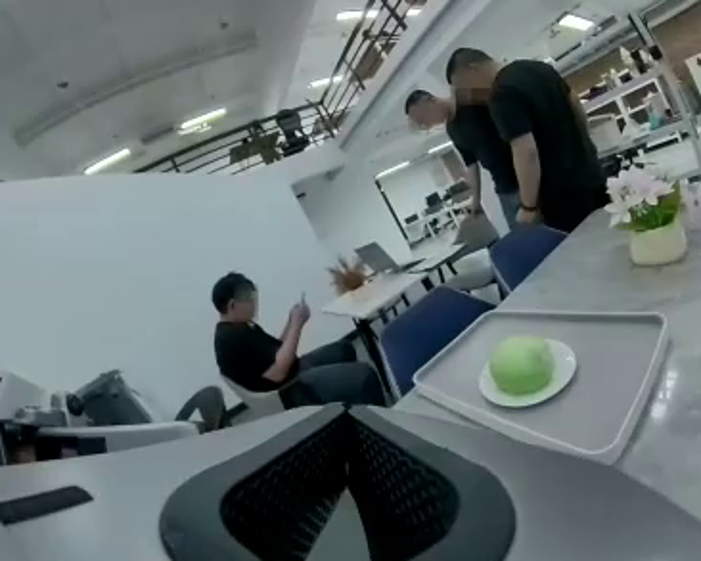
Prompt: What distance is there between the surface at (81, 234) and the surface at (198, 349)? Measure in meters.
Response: It's about 1.681 m.

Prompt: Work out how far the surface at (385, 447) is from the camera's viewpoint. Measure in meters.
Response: About 0.085 m from the camera.

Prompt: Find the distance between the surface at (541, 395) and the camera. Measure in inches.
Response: 14.0 in.

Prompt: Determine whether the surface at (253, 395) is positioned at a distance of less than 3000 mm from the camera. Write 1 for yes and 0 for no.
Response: 1

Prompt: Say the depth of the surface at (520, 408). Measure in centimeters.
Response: Roughly 37.0 cm from the viewpoint.

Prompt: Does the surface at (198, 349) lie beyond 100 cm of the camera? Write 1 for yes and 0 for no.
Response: 1

